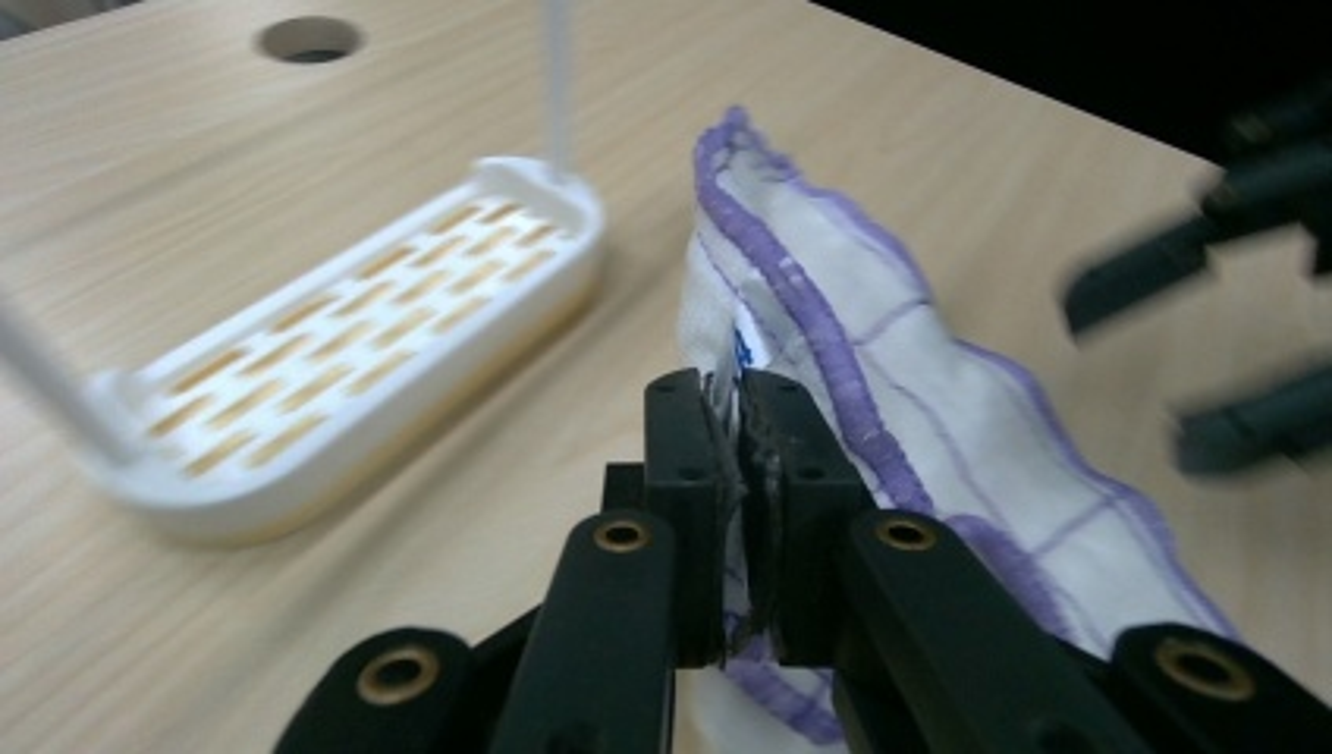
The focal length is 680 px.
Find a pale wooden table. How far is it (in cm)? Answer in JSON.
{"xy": [202, 161], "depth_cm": 26.9}
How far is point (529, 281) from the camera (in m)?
0.215
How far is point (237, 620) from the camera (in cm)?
16.5
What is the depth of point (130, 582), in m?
0.167
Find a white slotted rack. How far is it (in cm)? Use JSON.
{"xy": [359, 334], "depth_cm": 21.0}
